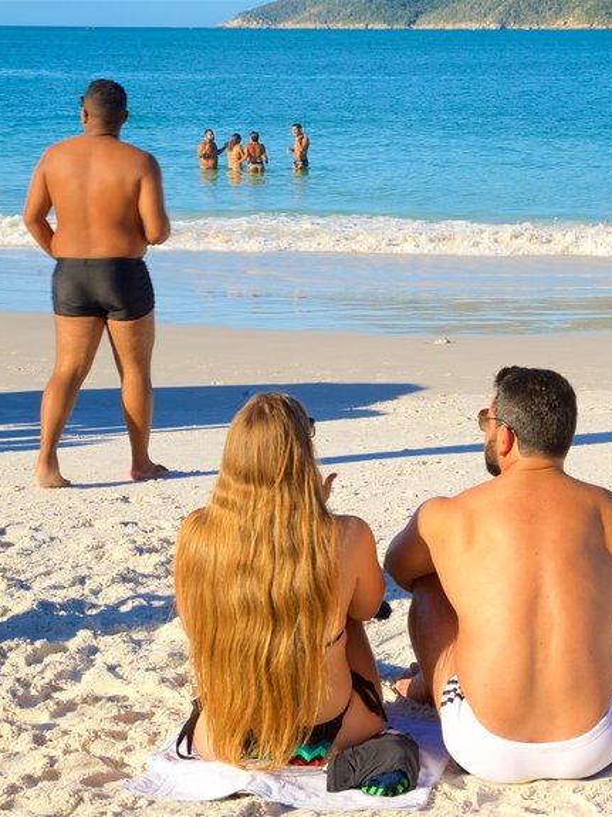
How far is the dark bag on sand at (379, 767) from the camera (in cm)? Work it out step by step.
Opposite edges: (326, 766), (421, 767)
Physical span ≈ 21.8 cm
Span in the image = sqrt((421 - 326)^2 + (767 - 766)^2) = 95 px
Focal length ≈ 1400 px
Distance from the camera = focal length * physical span / span in the image = 1400 * 21.8 / 95 = 321.3 cm
